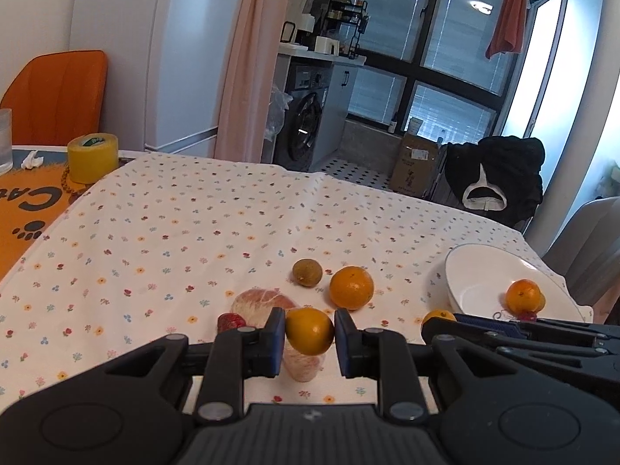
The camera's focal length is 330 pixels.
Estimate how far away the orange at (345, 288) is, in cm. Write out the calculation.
Actual size ~ 3.9 cm
Edges: (329, 288), (373, 288)
Size in pixels = 373 - 329 = 44 px
Distance from the camera = focal length * actual size / size in pixels = 330 * 3.9 / 44 = 29.2 cm
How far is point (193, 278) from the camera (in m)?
0.281
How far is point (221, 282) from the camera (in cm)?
28.4
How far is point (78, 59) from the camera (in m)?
0.720
